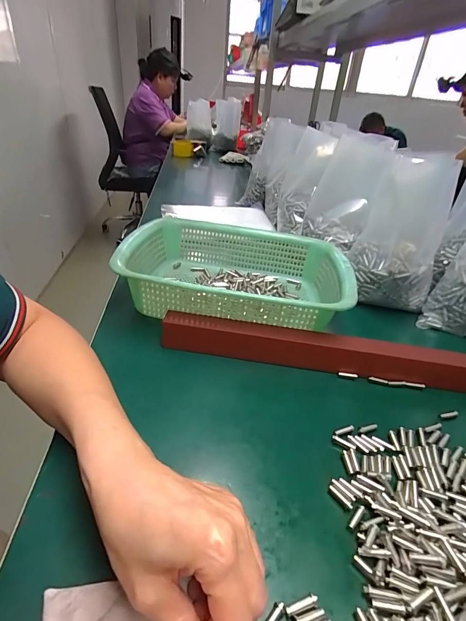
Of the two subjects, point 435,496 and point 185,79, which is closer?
point 435,496

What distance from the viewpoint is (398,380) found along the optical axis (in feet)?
1.257

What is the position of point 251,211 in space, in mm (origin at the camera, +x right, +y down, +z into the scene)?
(45, -245, 820)

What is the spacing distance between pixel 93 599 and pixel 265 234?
476 mm

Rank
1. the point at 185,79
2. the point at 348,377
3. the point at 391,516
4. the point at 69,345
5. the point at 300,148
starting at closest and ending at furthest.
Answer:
the point at 391,516 → the point at 69,345 → the point at 348,377 → the point at 300,148 → the point at 185,79

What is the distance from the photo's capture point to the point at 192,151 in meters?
1.431

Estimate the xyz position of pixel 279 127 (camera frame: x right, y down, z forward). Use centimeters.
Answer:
(11.0, -43.5, 79.3)

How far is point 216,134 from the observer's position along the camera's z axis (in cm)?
169.2

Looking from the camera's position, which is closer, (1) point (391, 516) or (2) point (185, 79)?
(1) point (391, 516)

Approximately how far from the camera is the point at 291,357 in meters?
0.385

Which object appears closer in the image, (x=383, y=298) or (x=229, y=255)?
(x=383, y=298)

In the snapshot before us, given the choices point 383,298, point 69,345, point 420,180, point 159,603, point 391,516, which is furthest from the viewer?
point 383,298

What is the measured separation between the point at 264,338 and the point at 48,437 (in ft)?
1.167

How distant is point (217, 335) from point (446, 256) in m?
0.420

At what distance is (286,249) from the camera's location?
0.540 m

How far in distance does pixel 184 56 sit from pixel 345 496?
108.73 inches

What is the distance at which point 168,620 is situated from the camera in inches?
6.71

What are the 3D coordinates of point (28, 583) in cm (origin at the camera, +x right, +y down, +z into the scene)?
(-12.2, 16.3, 19.9)

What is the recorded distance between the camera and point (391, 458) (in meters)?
0.294

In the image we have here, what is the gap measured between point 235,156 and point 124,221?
139.6 cm

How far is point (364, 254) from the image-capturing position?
51.1cm

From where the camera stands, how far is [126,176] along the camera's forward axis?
2326 mm

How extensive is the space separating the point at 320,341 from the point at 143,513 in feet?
0.847
